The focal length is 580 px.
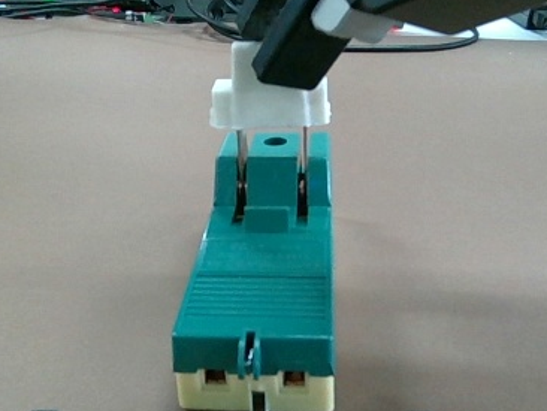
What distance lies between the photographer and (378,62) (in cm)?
51.5

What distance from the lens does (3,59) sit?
0.52 metres

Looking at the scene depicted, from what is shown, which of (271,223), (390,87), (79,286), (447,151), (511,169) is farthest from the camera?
(390,87)

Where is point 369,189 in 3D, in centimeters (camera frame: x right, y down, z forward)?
(4.9, -0.8, 29.2)

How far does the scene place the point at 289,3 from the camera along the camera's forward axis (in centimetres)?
17.4

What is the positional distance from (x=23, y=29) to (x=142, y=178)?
0.42 metres

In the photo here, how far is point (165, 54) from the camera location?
21.08 inches

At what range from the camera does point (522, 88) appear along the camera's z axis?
0.45 m

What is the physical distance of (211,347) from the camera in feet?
0.50

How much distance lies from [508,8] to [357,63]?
15.52 inches

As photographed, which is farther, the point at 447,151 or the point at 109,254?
the point at 447,151

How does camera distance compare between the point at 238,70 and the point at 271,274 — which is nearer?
the point at 271,274

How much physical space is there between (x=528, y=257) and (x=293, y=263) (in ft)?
0.37

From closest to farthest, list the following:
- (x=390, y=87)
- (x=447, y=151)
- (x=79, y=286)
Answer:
(x=79, y=286), (x=447, y=151), (x=390, y=87)

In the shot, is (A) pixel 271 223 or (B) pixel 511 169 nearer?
(A) pixel 271 223

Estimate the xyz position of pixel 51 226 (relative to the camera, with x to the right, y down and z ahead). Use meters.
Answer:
(-0.098, 0.009, 0.258)

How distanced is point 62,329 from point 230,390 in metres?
0.07

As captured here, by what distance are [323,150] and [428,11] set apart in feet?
0.28

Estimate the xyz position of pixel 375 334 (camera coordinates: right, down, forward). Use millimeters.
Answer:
(35, 44, 194)

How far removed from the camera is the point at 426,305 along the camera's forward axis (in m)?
0.21

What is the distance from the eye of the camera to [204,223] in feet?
0.85

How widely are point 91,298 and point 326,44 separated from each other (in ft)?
0.40

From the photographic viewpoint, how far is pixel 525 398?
0.17m
